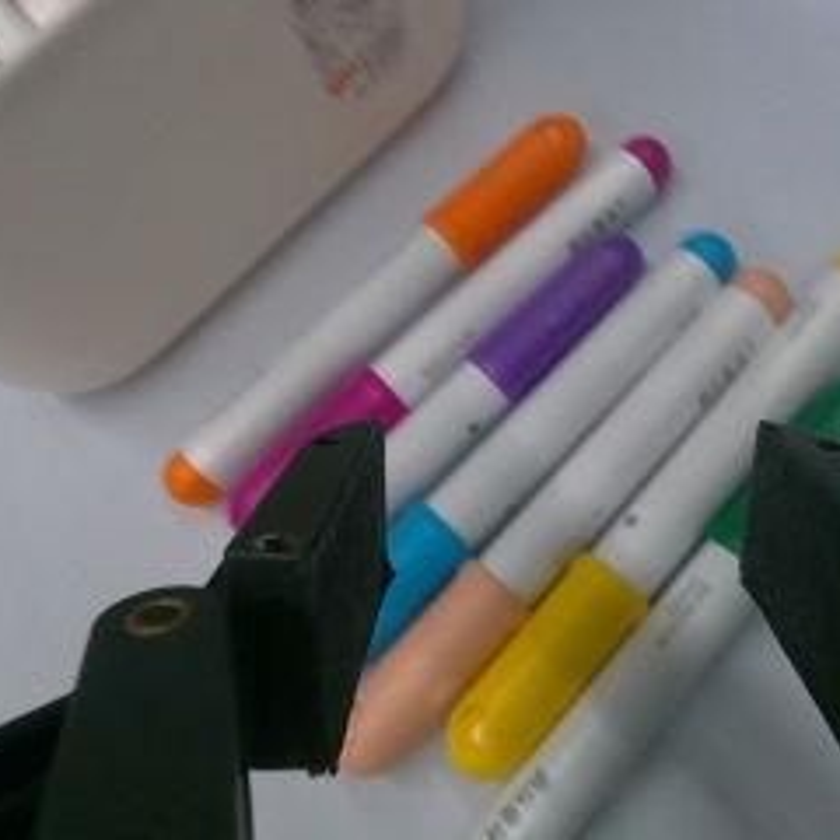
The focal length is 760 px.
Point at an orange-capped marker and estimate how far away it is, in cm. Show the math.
Position in the image: (533, 166)
Edge pixels: (171, 493), (577, 128)
Apparent size = √((577 - 171)² + (493 - 128)²) = 546 px
Physical size ≈ 13.4 cm
Distance = focal length × physical size / apparent size = 760 × 13.4 / 546 = 18.7 cm
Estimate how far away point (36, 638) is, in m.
0.187
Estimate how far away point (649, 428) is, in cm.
16.2
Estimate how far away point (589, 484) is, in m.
0.159
